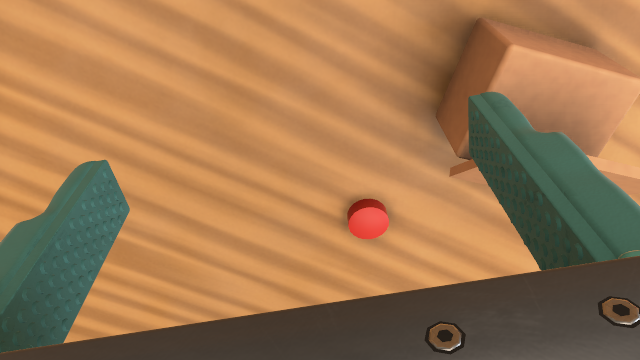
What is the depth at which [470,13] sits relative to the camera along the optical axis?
0.210 metres

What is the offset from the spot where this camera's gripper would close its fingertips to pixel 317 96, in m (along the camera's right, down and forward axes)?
(0.008, -0.032, 0.076)

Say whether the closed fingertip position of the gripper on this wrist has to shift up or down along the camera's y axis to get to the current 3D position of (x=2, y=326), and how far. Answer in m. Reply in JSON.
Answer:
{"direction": "down", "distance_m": 0.037}

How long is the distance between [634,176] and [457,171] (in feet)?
0.200

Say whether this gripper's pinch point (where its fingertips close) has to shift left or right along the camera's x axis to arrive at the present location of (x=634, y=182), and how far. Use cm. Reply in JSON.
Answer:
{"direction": "right", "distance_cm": 11.9}

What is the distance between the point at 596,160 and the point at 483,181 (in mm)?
48

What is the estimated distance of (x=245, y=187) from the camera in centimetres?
25.5

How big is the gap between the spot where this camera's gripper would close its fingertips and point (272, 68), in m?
0.081

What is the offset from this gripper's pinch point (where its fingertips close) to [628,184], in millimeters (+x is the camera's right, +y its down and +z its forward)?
(120, 9, 21)

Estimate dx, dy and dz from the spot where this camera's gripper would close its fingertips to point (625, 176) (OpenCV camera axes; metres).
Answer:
(0.113, 0.006, 0.013)

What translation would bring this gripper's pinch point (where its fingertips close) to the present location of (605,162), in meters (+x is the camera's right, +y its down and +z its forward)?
(0.105, 0.002, 0.011)

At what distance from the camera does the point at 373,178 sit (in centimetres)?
25.5

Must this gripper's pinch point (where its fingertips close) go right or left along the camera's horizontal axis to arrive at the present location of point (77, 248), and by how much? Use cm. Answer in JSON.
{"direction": "left", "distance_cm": 5.3}

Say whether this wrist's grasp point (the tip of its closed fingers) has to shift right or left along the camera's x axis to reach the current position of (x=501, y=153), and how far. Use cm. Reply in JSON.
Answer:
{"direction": "right", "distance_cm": 5.4}

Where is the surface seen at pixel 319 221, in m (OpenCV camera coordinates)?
(0.000, 0.023, 0.269)

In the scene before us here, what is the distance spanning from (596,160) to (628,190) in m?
0.031

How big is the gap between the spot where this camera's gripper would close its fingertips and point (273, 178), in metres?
0.102

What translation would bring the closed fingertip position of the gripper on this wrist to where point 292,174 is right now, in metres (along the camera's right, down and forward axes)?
(-0.005, 0.005, 0.100)

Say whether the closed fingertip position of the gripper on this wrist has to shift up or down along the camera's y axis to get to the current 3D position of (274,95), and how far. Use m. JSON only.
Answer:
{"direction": "up", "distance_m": 0.032}

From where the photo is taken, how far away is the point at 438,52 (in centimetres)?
21.9
